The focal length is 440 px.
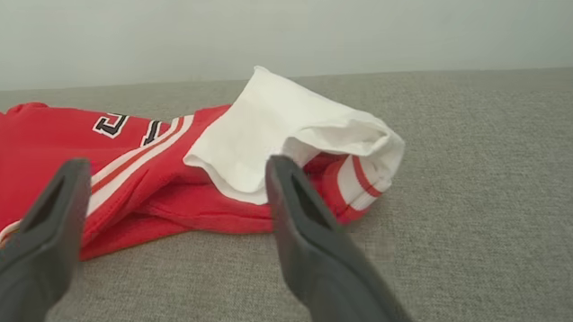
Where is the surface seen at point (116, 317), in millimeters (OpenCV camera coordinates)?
(-74, 70, 190)

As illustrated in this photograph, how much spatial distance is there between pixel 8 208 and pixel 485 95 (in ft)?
1.06

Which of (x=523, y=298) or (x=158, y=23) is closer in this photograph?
(x=523, y=298)

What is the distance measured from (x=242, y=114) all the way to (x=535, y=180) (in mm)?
154

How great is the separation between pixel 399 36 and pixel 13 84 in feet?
1.74

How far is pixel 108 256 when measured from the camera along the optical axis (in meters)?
0.21

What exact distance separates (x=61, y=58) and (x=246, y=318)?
0.51 meters

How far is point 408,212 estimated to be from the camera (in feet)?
0.79

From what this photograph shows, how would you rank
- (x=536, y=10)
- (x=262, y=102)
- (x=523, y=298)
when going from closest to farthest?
(x=523, y=298) → (x=262, y=102) → (x=536, y=10)

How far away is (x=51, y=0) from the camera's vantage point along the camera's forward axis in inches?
20.05

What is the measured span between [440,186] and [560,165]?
6.7cm

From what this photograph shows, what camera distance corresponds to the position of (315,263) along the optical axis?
0.08 m

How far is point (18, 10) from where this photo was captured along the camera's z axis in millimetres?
518

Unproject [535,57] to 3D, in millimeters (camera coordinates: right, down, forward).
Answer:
(262, -112, 524)

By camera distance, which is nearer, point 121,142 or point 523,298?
point 523,298

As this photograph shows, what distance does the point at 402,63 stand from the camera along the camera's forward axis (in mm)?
537

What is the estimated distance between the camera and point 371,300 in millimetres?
76

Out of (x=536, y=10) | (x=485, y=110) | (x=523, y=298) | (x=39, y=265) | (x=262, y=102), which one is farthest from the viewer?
(x=536, y=10)

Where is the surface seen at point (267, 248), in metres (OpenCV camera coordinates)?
(-0.010, 0.042, 0.219)

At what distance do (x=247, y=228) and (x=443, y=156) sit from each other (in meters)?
0.12

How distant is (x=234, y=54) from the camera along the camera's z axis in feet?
1.78

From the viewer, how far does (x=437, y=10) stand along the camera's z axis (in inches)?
19.72

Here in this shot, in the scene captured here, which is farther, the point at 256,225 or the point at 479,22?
the point at 479,22
